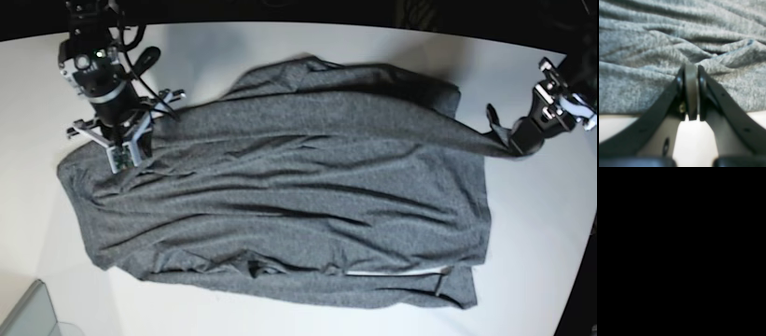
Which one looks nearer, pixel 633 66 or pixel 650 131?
pixel 650 131

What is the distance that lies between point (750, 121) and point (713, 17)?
0.160 metres

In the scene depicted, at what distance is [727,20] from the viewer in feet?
0.590

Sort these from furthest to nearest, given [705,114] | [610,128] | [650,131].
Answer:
[610,128], [705,114], [650,131]

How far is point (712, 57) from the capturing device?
0.556 ft

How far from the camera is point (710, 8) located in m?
0.178

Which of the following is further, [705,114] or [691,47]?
[691,47]

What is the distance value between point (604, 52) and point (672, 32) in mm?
80

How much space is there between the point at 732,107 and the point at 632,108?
0.115 m

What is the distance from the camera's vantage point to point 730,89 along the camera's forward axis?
16.6 centimetres

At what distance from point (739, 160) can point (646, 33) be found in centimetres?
15.8

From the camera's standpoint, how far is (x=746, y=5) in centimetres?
18.9

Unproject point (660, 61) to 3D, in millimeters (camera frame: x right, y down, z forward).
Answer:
(-26, -26, 160)

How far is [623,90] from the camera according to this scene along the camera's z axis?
0.152m

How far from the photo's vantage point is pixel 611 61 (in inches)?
6.09

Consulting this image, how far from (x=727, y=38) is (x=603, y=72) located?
0.154m

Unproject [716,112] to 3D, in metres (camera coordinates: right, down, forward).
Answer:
(0.020, 0.018, 0.076)

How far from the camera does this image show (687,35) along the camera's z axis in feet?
0.549

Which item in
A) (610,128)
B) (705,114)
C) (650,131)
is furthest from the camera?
(610,128)

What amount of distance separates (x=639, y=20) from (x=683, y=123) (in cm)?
13.4

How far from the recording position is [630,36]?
0.158 m

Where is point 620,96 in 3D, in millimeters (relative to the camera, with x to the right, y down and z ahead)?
(-66, 14, 151)

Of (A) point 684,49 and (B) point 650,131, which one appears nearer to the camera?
(B) point 650,131
